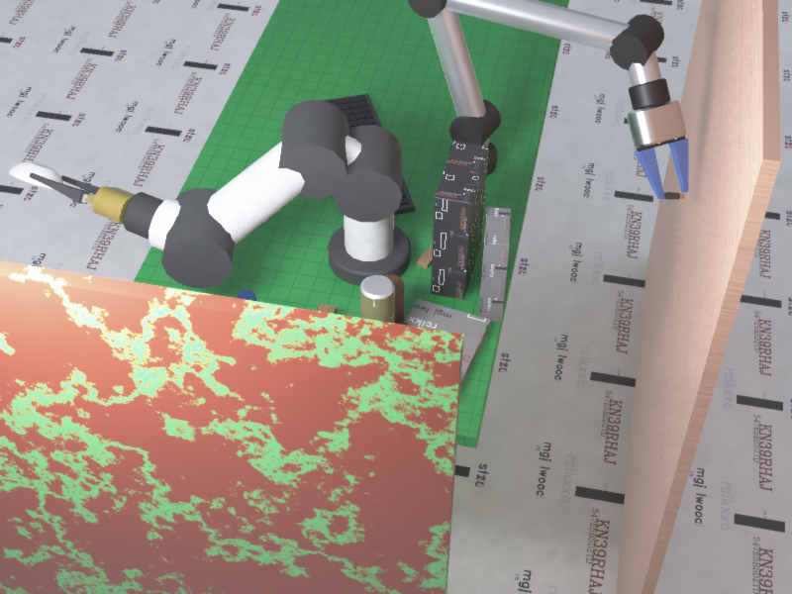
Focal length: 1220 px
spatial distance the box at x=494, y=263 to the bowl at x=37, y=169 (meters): 0.75
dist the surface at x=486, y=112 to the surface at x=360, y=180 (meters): 0.40
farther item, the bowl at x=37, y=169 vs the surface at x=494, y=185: surface at x=494, y=185
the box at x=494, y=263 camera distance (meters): 1.93
